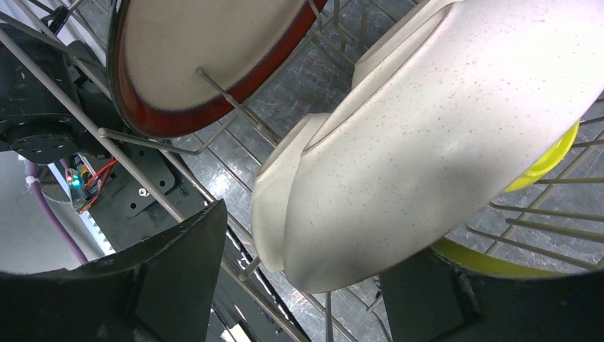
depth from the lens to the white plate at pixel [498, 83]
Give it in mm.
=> 73 mm
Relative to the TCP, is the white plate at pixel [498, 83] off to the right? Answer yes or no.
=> yes
